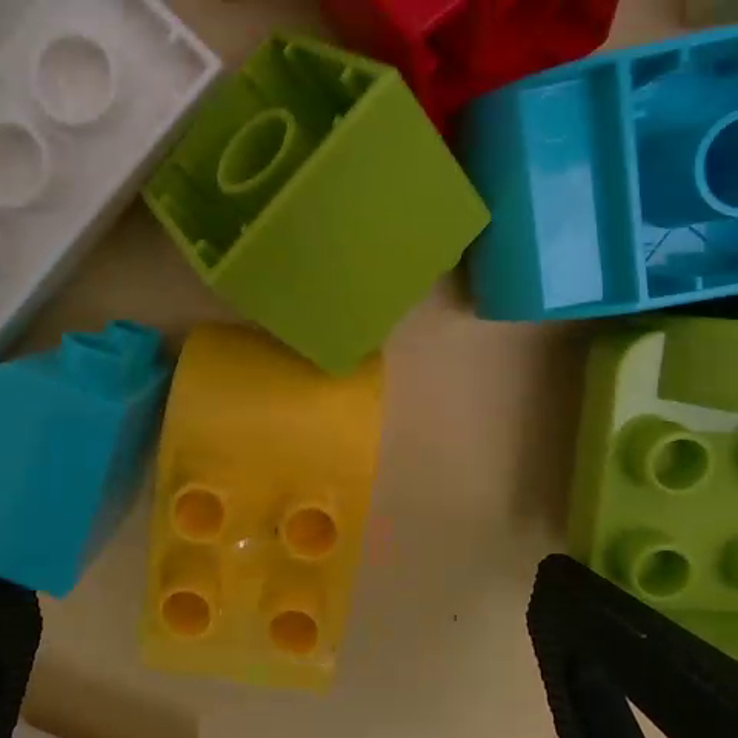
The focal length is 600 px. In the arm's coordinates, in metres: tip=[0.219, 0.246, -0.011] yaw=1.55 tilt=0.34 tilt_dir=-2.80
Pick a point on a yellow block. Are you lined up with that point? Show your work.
Yellow block: pixel (260, 492)
Spot straight below the gripper: (286, 592)
Error right in the image ~ -0.003 m
Error up in the image ~ 0.018 m
Image right, in the arm's axes = (cos(yaw), sin(yaw)) = (cos(1.55), sin(1.55)) = (0.021, 1.000)
Image up, in the arm's axes = (-sin(yaw), cos(yaw)) = (-1.000, 0.021)
Move = error right * image right + error up * image up = -0.003 * (0.021, 1.000) + 0.018 * (-1.000, 0.021) = (-0.018, -0.003) m
Target = tip + move = (0.219, 0.246) + (-0.018, -0.003) = (0.201, 0.243) m
Length of the move = sqrt((-0.018)**2 + (-0.003)**2) = 0.018 m
Lined up (within 0.02 m)? 0.018 < 0.02, so yes
